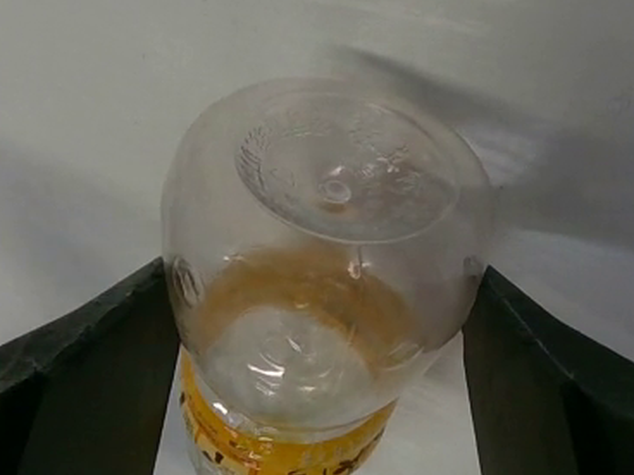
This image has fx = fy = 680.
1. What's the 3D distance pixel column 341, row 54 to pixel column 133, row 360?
0.082 metres.
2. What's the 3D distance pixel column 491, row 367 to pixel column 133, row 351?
0.060 metres.
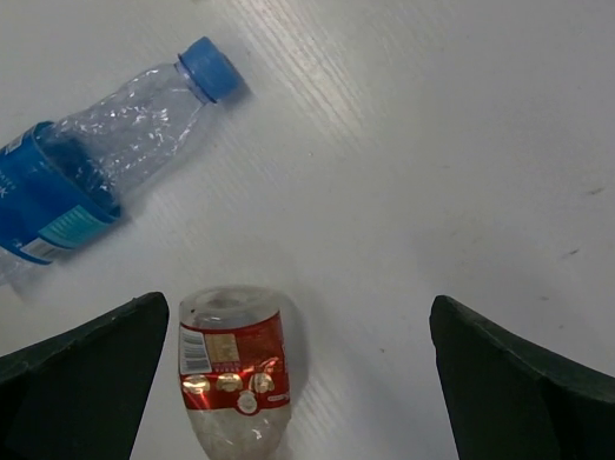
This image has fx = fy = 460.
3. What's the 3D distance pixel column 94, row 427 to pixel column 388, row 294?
0.202 metres.
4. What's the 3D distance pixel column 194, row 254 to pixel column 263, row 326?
0.078 metres.
